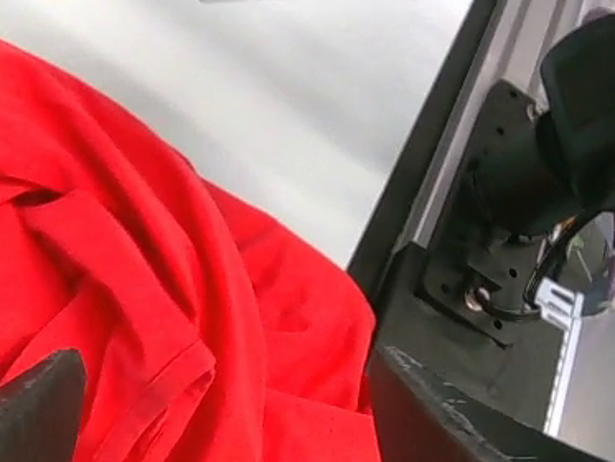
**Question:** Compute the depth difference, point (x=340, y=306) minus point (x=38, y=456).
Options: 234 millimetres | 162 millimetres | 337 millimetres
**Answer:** 234 millimetres

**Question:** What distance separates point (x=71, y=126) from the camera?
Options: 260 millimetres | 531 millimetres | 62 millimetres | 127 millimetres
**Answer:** 260 millimetres

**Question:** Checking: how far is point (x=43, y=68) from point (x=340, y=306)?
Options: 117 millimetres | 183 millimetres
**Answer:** 183 millimetres

